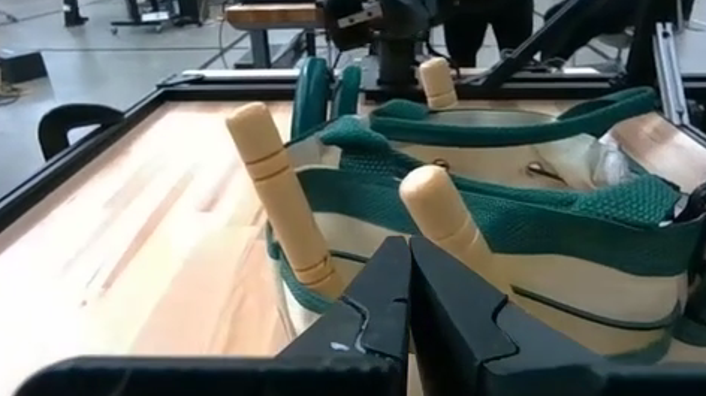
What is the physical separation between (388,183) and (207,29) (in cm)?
539.1

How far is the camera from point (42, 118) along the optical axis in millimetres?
598

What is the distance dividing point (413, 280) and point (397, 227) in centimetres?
9.8

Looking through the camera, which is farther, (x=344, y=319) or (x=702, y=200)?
(x=702, y=200)

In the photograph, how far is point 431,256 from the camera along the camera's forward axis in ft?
0.31

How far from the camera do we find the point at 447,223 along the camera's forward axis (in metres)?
0.14

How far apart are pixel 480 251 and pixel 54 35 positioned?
6087mm

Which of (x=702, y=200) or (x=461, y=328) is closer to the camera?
(x=461, y=328)

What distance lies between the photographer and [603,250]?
0.16 metres

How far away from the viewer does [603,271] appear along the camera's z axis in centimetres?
16.4

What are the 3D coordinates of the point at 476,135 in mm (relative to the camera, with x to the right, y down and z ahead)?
(61, -31, 238)

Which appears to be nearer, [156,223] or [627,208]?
[627,208]

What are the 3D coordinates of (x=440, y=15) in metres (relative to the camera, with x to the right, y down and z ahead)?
(0.082, -0.171, 0.447)

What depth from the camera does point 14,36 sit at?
4.75 m

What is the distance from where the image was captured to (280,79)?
799 mm

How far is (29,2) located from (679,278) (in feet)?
21.32

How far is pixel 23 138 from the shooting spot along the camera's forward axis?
310.1 centimetres
